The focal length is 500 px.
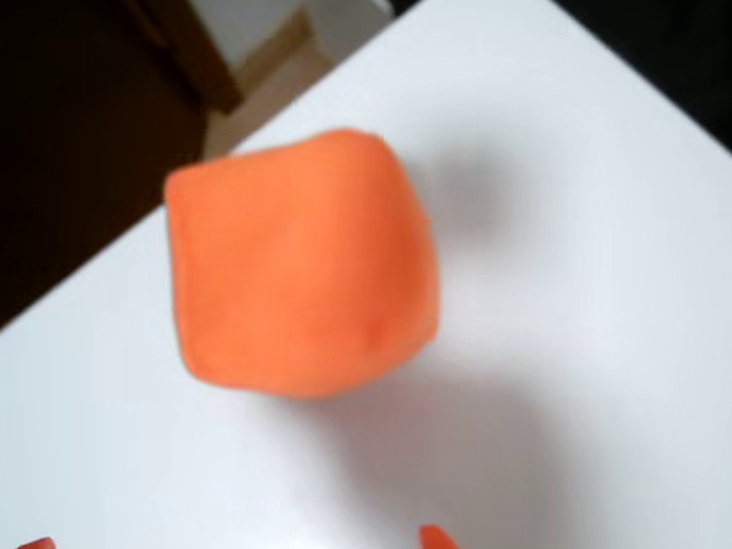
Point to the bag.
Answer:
[301,265]

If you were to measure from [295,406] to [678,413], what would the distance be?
5.13 inches

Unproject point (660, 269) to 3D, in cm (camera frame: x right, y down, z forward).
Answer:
(10.3, -0.2, 17.2)

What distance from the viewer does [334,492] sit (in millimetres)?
168

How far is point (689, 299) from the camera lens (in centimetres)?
16.9

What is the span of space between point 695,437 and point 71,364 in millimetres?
220

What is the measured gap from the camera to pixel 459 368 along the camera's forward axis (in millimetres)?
172

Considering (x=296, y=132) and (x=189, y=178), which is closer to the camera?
(x=189, y=178)

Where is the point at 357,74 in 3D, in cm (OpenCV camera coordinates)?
(-0.3, -7.6, 19.4)

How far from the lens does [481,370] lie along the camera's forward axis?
17.1 cm

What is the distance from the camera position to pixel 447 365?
0.565ft

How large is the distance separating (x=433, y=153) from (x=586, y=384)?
0.323 ft

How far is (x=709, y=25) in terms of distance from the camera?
0.300 meters

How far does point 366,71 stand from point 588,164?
9.0cm

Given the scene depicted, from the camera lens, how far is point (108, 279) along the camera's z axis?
190 mm

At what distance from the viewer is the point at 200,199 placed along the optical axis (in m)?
0.135
